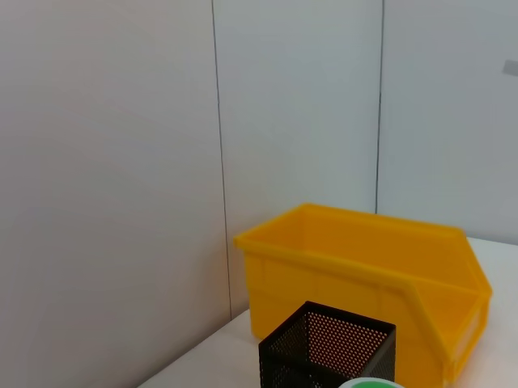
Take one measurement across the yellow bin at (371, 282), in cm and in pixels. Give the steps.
Real size: about 23.5 cm
Edges: (246, 277), (486, 316)
Size in pixels = sqrt((486 - 246)^2 + (316 - 277)^2) = 243 px
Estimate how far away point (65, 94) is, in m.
0.377
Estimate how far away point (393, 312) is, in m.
0.410
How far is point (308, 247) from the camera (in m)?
0.595
